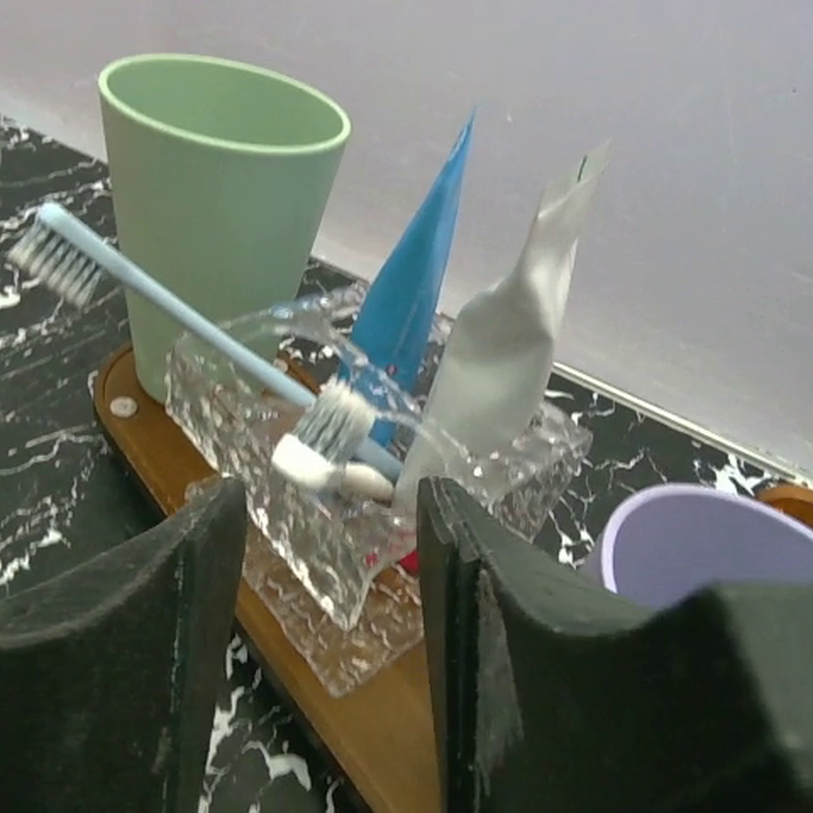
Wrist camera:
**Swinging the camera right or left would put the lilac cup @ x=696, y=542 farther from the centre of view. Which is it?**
left

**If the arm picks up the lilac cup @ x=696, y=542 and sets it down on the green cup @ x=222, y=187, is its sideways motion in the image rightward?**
no

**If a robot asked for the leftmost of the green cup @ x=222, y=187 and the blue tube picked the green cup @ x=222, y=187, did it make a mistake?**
no

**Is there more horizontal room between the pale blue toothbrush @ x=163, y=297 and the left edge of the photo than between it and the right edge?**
no

